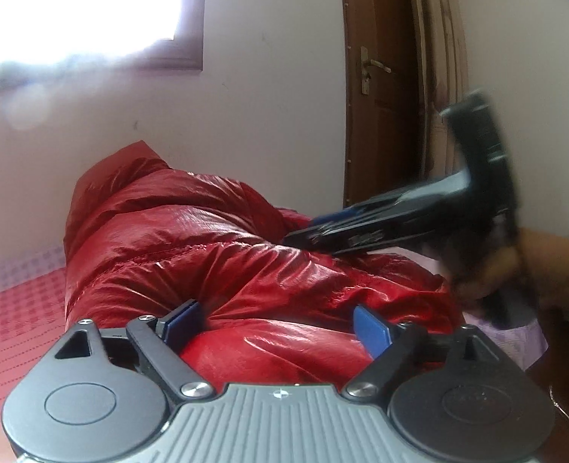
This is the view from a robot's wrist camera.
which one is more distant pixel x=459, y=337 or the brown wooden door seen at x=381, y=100 the brown wooden door seen at x=381, y=100
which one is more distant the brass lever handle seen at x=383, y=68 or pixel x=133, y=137 the brass lever handle seen at x=383, y=68
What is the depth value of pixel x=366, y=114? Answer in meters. approximately 0.913 m
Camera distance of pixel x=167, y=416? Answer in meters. approximately 0.049 m
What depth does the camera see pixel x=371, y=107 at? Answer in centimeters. approximately 92.3 cm
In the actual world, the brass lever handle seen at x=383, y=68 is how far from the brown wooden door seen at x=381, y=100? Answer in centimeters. approximately 13.8 cm
